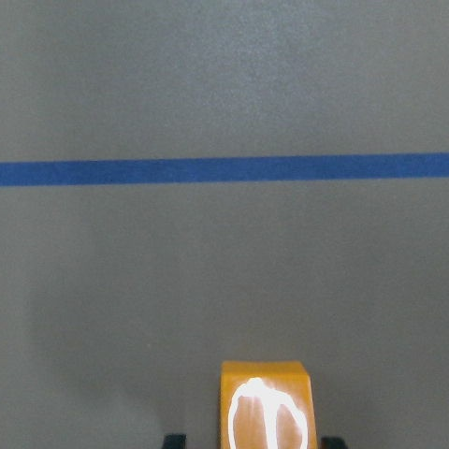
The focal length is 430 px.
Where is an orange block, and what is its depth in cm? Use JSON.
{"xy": [267, 413], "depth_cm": 14.1}
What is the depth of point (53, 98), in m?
0.178
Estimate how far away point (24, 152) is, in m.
0.177
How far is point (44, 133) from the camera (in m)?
0.177
